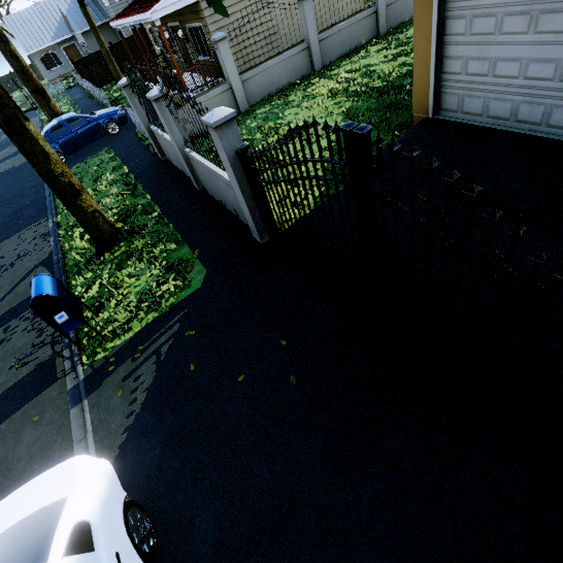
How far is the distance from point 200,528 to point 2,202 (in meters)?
15.6

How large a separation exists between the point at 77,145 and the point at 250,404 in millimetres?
15275

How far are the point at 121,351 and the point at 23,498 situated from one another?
2.60m

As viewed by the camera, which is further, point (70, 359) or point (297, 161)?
point (70, 359)

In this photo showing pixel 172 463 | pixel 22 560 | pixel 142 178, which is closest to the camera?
pixel 22 560

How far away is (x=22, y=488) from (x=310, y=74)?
14.0 metres

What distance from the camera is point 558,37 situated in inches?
188

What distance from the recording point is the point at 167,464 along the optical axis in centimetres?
414

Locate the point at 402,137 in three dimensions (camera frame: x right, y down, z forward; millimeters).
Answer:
(2548, -3059, 7063)

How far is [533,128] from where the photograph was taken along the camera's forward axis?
18.7 ft

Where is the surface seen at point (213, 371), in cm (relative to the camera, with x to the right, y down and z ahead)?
(-100, 132, 482)

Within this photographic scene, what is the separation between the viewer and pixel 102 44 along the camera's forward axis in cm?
2224

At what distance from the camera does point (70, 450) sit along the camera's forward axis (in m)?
4.70

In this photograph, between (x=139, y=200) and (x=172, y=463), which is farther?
(x=139, y=200)

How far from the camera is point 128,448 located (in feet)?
14.6

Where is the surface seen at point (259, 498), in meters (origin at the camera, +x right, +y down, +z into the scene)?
(-0.25, 2.34, 3.61)

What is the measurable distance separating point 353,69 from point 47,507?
13.4 meters

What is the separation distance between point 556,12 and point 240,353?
645 centimetres

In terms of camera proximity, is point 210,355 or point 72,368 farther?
point 72,368

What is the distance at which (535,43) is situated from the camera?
5.00 meters

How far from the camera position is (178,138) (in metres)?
7.81

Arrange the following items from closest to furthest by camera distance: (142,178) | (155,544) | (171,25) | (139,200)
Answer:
(155,544), (139,200), (142,178), (171,25)

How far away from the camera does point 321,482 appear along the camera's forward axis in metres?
3.55
